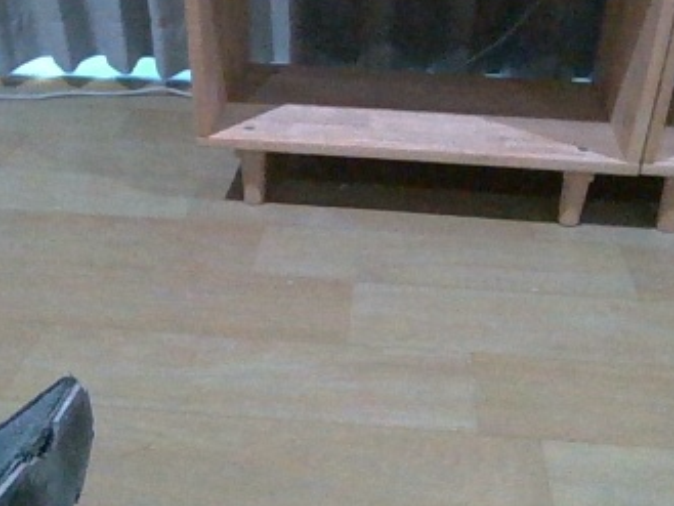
1. Is point x=154, y=425 further away from the camera than point x=455, y=242?
No.
2. Depth of point x=316, y=293 from the viewer?
1027 millimetres.
3. Which is the far one, point x=154, y=44 or point x=230, y=33?
Point x=154, y=44.
4. what is distance of point x=658, y=230 to the camera
1160 millimetres.
